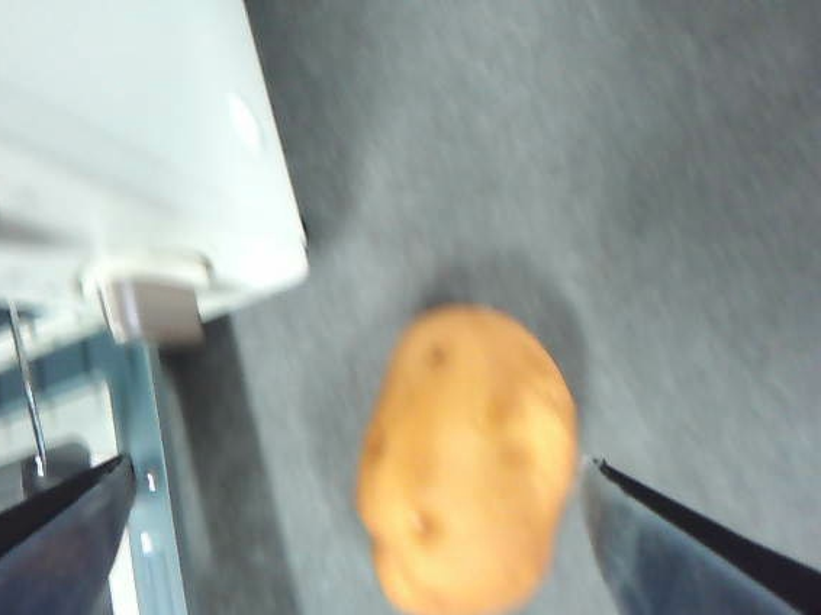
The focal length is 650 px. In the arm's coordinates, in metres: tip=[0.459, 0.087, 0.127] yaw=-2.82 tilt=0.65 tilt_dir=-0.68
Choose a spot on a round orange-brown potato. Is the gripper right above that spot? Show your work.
Round orange-brown potato: at (469, 457)
Spot straight below the gripper: (442, 468)
Gap right in the image ≈ 0.009 m
Gap up in the image ≈ 0.003 m
Image right, in the arm's axes = (cos(yaw), sin(yaw)) = (cos(-2.82), sin(-2.82)) = (-0.949, -0.316)
Image up, in the arm's axes = (-sin(yaw), cos(yaw)) = (0.316, -0.949)
Move = gap right × image right + gap up × image up = 0.009 × (-0.949, -0.316) + 0.003 × (0.316, -0.949) = (-0.008, -0.006) m
Goal = tip + move = (0.459, 0.087) + (-0.008, -0.006) = (0.451, 0.081) m
Distance to move = √((-0.008)² + (-0.006)²) = 0.010 m
Lined up (within 0.02 m)? 0.010 < 0.02, so yes
